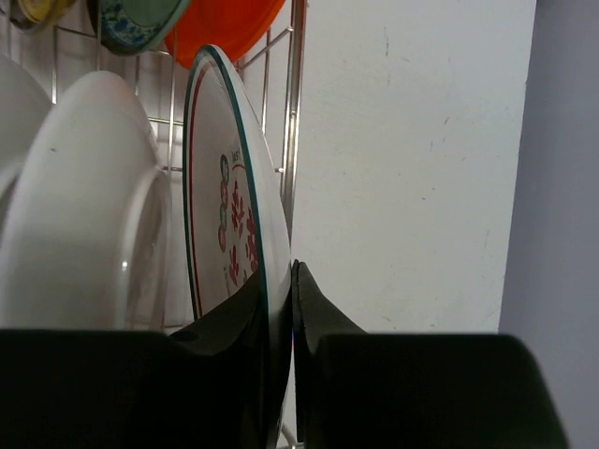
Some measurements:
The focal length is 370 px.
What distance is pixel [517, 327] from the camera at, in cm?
59.4 cm
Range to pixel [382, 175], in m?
0.444 m
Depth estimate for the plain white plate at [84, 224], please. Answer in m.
0.131 m
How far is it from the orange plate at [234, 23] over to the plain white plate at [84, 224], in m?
0.161 m
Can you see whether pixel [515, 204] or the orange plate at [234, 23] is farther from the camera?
Pixel [515, 204]
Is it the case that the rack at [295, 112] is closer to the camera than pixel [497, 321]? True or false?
True
